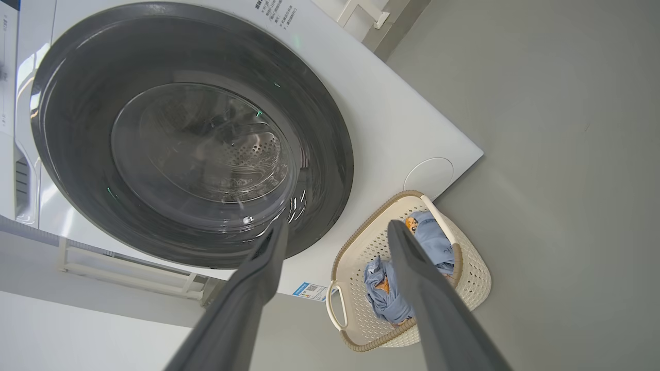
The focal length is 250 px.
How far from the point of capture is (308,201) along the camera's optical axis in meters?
0.46

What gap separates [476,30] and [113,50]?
2.646 ft

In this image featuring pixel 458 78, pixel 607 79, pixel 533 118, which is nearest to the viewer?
pixel 607 79

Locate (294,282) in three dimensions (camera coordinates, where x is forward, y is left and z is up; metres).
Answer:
(0.644, 0.087, -0.249)

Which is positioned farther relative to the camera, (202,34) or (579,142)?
(579,142)

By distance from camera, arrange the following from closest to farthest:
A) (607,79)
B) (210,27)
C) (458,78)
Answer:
(210,27), (607,79), (458,78)

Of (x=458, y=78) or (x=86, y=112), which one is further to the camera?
(x=458, y=78)

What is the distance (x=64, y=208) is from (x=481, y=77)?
35.54 inches

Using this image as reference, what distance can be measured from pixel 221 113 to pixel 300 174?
0.16 meters

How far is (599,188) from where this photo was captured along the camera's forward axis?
342 millimetres

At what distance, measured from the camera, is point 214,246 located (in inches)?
20.24

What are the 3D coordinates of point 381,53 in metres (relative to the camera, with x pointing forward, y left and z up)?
(1.012, -0.209, 0.522)

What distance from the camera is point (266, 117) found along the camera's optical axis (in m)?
0.40

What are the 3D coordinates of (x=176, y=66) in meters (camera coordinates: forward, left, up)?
(0.317, 0.193, 0.149)

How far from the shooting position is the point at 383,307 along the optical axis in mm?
485

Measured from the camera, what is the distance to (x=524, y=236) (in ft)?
1.31

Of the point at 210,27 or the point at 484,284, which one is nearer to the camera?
the point at 210,27

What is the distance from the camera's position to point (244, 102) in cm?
38.2

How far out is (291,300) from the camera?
92.5 centimetres

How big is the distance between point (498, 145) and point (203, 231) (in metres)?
0.61

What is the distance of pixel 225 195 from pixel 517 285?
53.6cm

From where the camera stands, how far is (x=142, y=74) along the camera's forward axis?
0.32m

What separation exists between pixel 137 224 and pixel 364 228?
17.08 inches
